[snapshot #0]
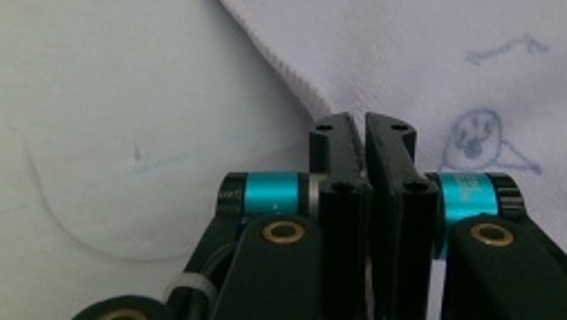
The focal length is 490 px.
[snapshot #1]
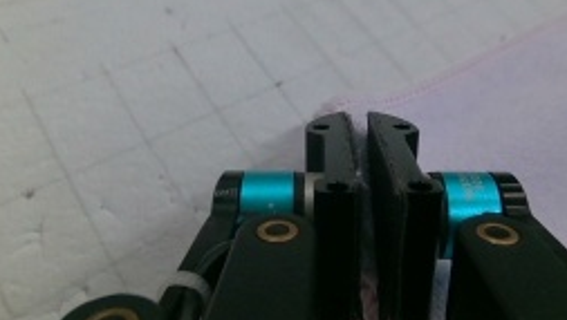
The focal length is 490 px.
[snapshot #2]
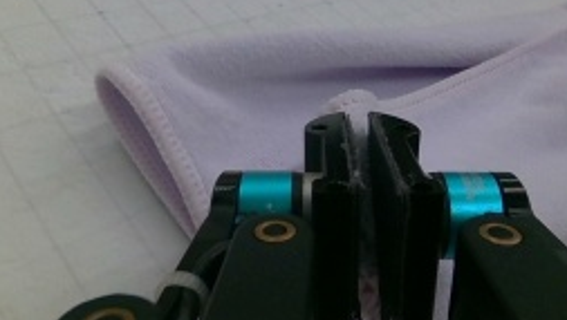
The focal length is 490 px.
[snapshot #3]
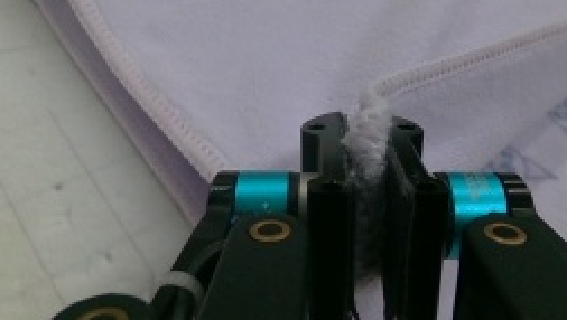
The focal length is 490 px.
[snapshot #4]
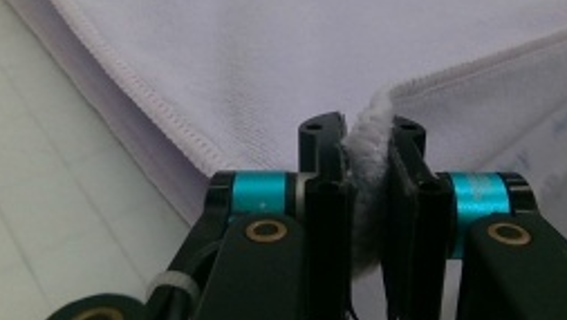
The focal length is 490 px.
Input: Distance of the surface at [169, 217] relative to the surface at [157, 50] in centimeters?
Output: 6.7
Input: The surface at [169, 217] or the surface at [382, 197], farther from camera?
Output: surface at [169, 217]
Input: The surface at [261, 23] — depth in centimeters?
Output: 19.5
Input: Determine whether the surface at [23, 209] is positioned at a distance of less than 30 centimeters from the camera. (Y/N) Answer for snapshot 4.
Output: Y
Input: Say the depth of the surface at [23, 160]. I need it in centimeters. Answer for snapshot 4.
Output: 14.4
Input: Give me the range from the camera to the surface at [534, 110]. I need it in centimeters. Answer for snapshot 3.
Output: 19.0
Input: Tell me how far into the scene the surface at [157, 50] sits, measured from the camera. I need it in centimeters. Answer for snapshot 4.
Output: 17.4
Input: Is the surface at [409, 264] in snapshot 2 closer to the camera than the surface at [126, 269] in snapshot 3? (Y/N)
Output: Y
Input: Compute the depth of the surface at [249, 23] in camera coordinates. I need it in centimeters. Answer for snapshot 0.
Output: 14.5
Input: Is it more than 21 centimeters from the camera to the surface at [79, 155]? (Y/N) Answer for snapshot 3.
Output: N
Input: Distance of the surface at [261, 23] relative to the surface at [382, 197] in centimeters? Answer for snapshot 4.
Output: 12.4
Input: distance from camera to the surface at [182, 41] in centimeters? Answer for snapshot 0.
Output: 13.9
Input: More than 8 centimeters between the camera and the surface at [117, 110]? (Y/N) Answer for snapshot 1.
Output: Y
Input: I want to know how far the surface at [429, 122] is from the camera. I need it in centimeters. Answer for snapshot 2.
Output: 17.7
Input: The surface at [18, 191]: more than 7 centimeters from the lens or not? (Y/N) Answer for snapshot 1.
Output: Y
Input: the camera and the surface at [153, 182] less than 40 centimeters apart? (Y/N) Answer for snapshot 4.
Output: Y
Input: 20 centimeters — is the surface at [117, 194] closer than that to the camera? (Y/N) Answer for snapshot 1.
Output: Y
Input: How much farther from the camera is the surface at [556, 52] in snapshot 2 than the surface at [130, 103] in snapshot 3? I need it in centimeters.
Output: 7.8
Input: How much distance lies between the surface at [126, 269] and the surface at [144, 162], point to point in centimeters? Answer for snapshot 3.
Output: 3.2
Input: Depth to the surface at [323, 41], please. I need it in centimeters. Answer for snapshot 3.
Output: 19.6
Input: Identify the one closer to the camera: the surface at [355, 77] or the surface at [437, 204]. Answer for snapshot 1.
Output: surface at [437, 204]
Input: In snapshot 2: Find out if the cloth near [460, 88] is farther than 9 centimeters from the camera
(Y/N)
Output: Y
